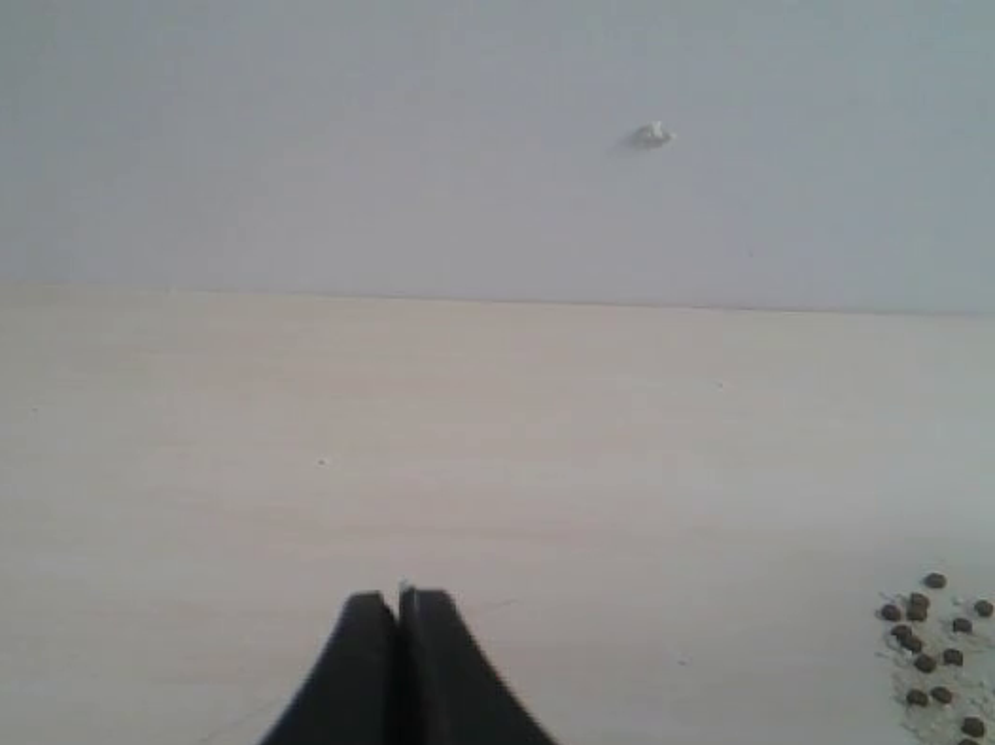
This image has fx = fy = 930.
The beans at (927, 653) sits 36.5 cm from the gripper's fingertips.
